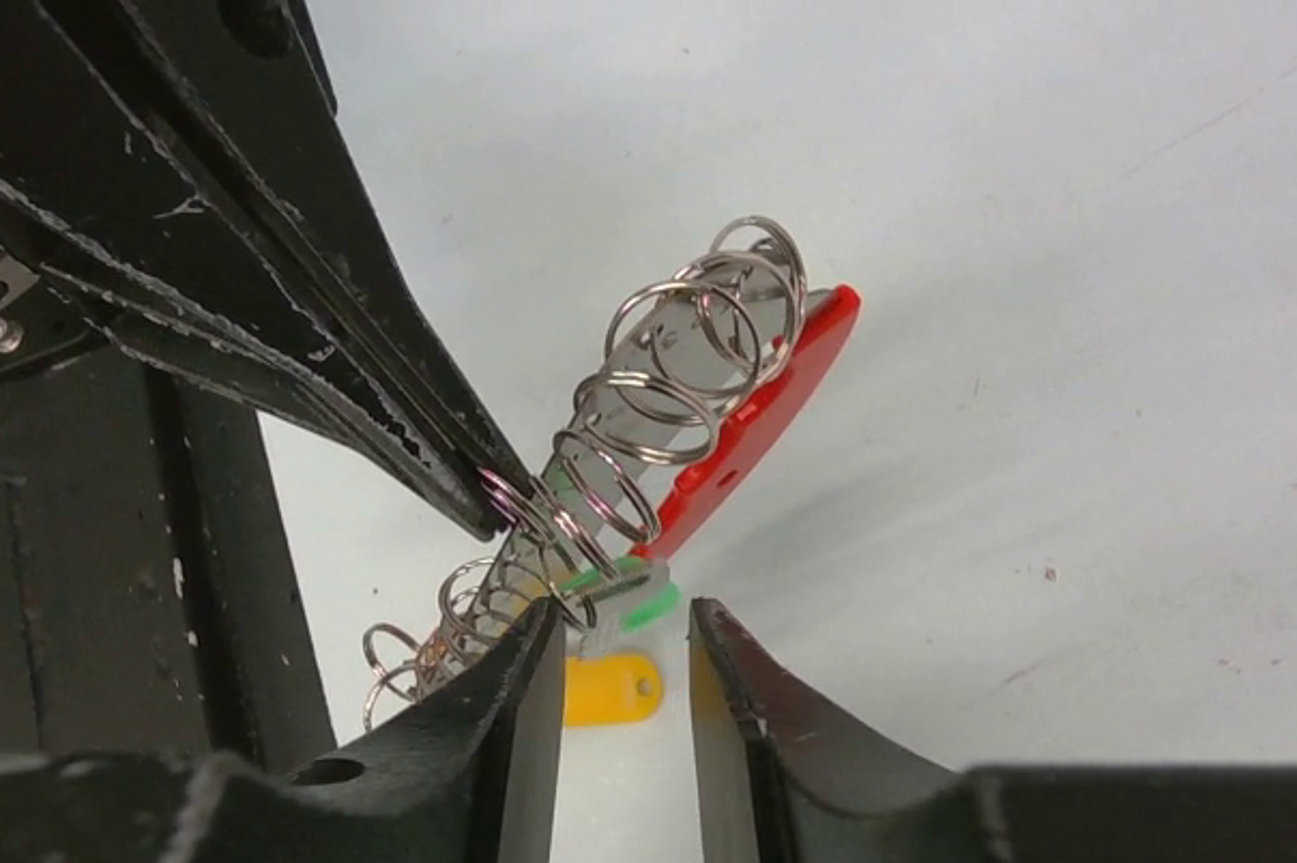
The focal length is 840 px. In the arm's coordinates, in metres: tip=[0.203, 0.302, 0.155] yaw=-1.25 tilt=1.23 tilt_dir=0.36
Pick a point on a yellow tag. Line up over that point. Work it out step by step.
Yellow tag: pixel (608, 688)
Going straight down, the gripper lands at: (674, 709)
Gap right in the picture ≈ -0.022 m
Gap up in the picture ≈ 0.007 m
Picture right, in the arm's axes = (cos(yaw), sin(yaw)) = (cos(-1.25), sin(-1.25)) = (0.315, -0.949)
Picture up, in the arm's axes = (-sin(yaw), cos(yaw)) = (0.949, 0.315)
Move = gap right × picture right + gap up × picture up = -0.022 × (0.315, -0.949) + 0.007 × (0.949, 0.315) = (0.000, 0.023) m
Goal = tip + move = (0.203, 0.302) + (0.000, 0.023) = (0.203, 0.325) m
Length of the move = √(0.000² + 0.023²) = 0.023 m
Lined up already (within 0.02 m)? 0.023 ≥ 0.02, so no
